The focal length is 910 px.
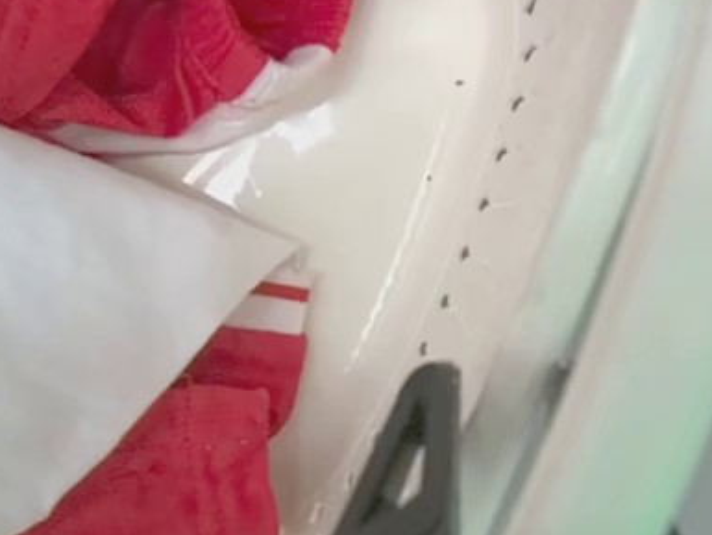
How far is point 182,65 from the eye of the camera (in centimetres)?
25.5

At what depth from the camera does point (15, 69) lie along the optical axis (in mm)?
229

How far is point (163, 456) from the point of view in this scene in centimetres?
21.4

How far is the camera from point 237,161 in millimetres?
249

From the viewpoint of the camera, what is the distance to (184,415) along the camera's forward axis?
218mm
